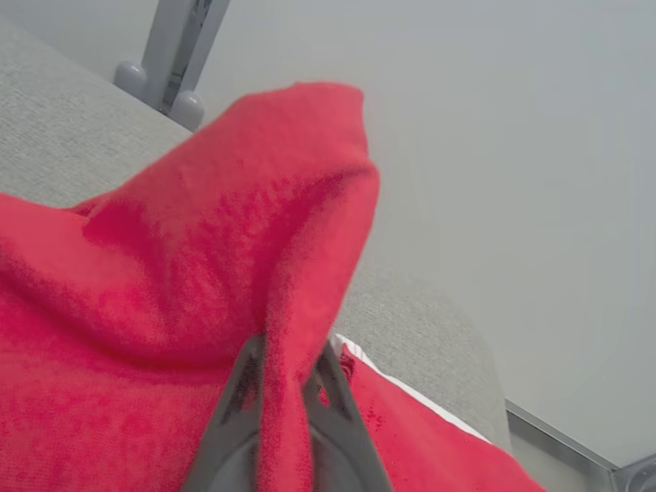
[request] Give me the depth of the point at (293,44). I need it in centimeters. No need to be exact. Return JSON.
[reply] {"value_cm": 59}
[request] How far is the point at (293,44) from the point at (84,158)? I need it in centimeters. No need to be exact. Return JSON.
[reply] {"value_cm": 37}
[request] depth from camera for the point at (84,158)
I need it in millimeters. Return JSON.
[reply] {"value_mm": 273}
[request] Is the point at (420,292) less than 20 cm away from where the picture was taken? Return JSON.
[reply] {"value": false}
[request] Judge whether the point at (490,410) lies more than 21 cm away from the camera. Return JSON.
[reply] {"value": true}
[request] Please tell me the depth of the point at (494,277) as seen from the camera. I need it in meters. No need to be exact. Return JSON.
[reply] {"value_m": 0.71}
